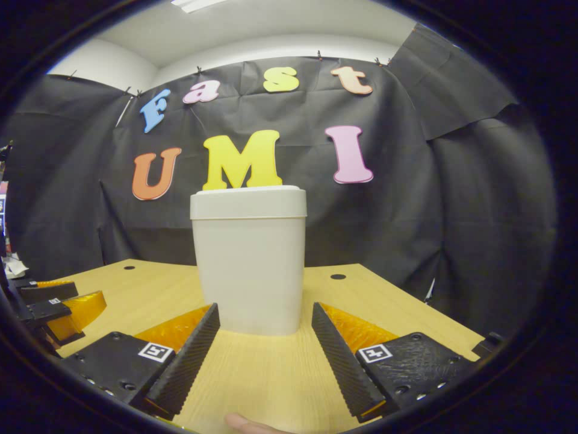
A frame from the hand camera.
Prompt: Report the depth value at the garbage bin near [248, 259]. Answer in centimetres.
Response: 28.4 centimeters

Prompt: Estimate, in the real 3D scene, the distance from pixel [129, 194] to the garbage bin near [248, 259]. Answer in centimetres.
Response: 91.7 centimeters

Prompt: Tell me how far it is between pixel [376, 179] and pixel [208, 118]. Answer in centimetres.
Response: 84.1 centimeters

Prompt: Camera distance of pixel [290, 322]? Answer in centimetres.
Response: 29.4 centimeters

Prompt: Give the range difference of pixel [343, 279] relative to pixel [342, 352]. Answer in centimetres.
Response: 51.5 centimeters

